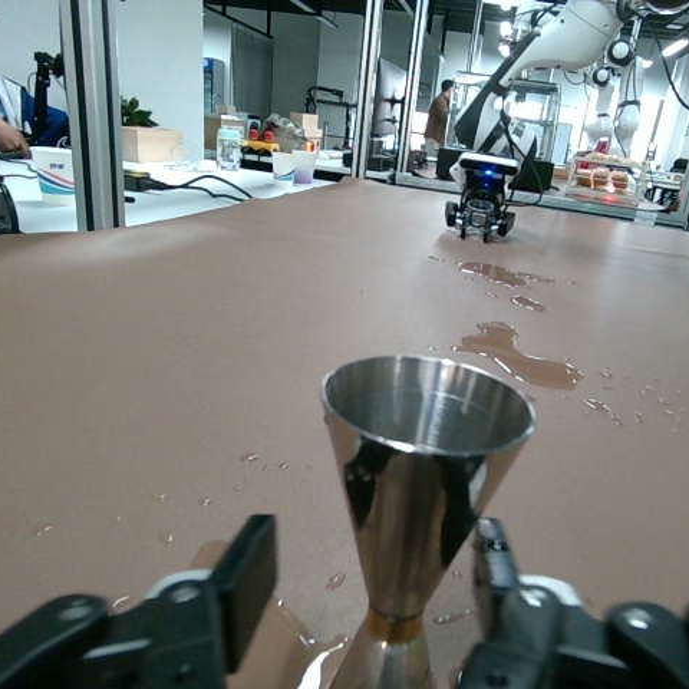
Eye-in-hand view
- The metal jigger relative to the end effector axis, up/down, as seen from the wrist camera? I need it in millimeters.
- Up 43 millimeters
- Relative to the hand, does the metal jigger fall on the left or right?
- Right
